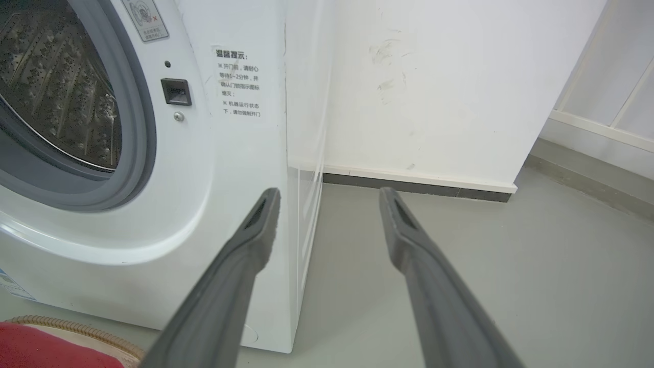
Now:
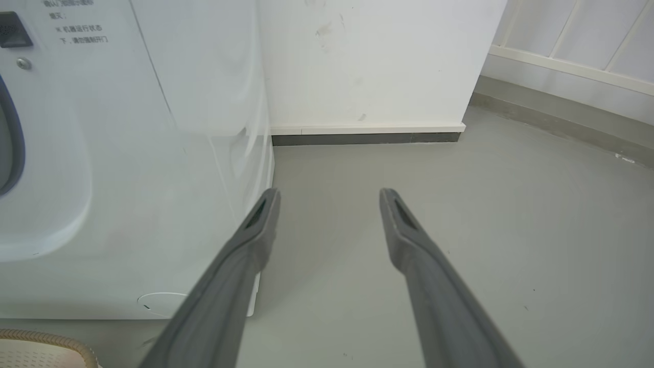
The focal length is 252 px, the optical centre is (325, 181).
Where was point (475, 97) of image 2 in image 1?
[529, 159]
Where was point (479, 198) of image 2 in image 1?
[529, 266]
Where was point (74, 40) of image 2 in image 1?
[234, 111]
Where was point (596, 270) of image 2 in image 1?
[652, 363]
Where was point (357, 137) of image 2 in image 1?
[403, 184]
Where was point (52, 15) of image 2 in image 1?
[224, 92]
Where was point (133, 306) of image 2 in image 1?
hidden
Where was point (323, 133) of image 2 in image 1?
[370, 177]
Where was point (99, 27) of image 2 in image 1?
[257, 106]
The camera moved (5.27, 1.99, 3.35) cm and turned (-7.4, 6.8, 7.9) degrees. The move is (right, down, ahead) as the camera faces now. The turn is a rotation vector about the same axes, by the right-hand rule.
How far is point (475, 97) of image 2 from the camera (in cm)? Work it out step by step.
Match in image 1: (529, 159)
Lens distortion: small
Without the rotation = (529, 159) rotated by (7.4, -6.8, -7.9) degrees = (481, 104)
Parallax in y = 104 - 97 = 7 px, too small to triangulate
Estimated depth: about 118.5 cm
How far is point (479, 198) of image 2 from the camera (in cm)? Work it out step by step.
Match in image 1: (529, 266)
Lens distortion: small
Without the rotation = (529, 266) rotated by (7.4, -6.8, -7.9) degrees = (486, 202)
Parallax in x = 486 - 479 = 7 px, too small to triangulate
Estimated depth: about 73.3 cm
